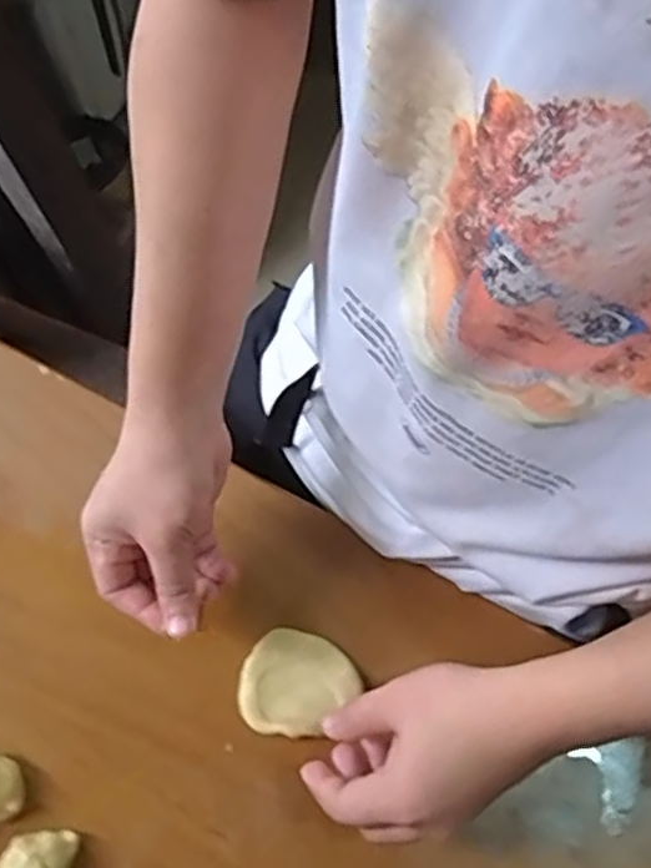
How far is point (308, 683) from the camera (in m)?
0.509
